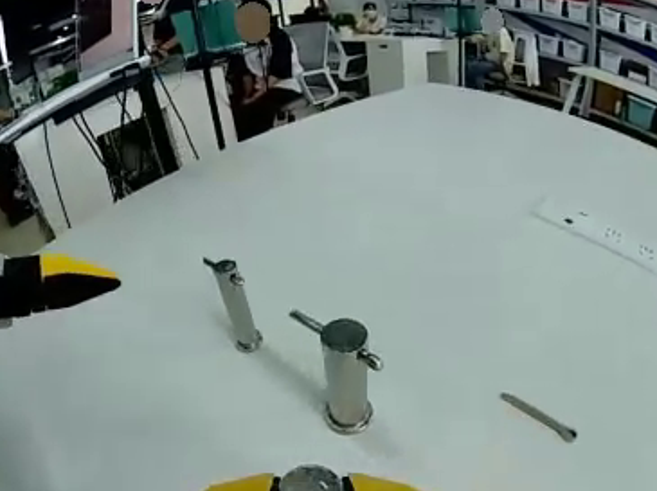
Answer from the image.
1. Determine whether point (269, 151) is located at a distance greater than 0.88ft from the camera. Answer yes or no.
yes
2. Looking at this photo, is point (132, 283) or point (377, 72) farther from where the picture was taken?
point (377, 72)
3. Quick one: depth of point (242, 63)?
about 7.0ft
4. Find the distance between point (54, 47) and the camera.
about 11.0ft
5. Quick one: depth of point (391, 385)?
about 0.7ft
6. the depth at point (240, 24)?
about 5.0ft
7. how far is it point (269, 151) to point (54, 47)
about 16.1ft
